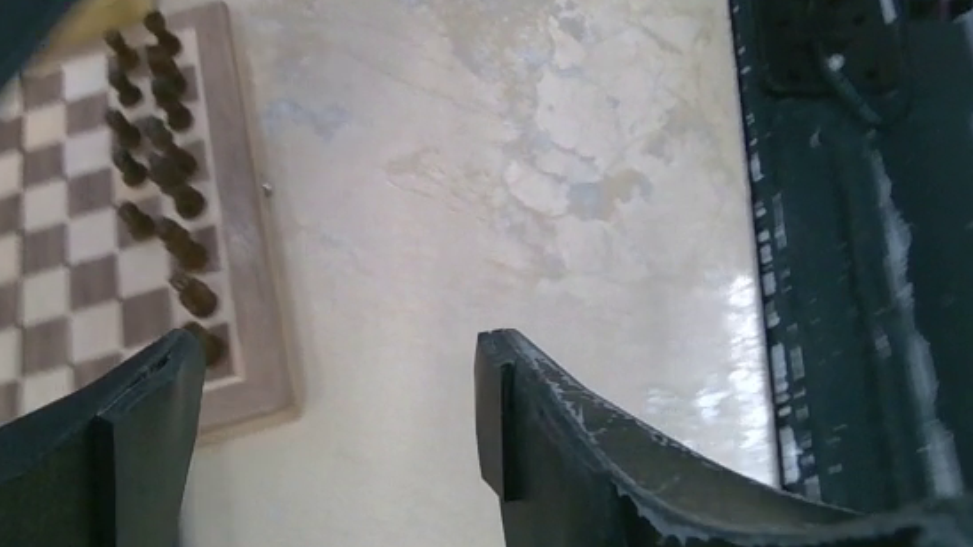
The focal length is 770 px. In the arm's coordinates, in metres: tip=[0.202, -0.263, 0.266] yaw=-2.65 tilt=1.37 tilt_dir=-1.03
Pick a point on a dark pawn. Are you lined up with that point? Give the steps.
Dark pawn: pixel (139, 222)
Where the gripper would land if it went straight down: (496, 538)
Offset right in the picture ≈ -0.185 m
Offset up in the picture ≈ 0.166 m
Picture right, in the arm's axes = (cos(yaw), sin(yaw)) = (cos(-2.65), sin(-2.65)) = (-0.882, -0.472)
Picture up, in the arm's axes = (-sin(yaw), cos(yaw)) = (0.472, -0.882)
Move = offset right × picture right + offset up × picture up = -0.185 × (-0.882, -0.472) + 0.166 × (0.472, -0.882) = (0.242, -0.059) m
Goal = tip + move = (0.202, -0.263) + (0.242, -0.059) = (0.444, -0.322) m
Length of the move = √(0.242² + (-0.059)²) = 0.249 m
Lined up (within 0.02 m)? 0.249 ≥ 0.02, so no
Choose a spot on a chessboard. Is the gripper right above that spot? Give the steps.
Chessboard: pixel (45, 231)
Where the gripper would land if it went straight down: (496, 538)
Offset right in the picture ≈ -0.249 m
Offset up in the picture ≈ 0.170 m
Picture right, in the arm's axes = (cos(yaw), sin(yaw)) = (cos(-2.65), sin(-2.65)) = (-0.882, -0.472)
Picture up, in the arm's axes = (-sin(yaw), cos(yaw)) = (0.472, -0.882)
Move = offset right × picture right + offset up × picture up = -0.249 × (-0.882, -0.472) + 0.170 × (0.472, -0.882) = (0.300, -0.032) m
Goal = tip + move = (0.202, -0.263) + (0.300, -0.032) = (0.502, -0.295) m
Length of the move = √(0.300² + (-0.032)²) = 0.302 m
Lined up (within 0.02 m)? 0.302 ≥ 0.02, so no
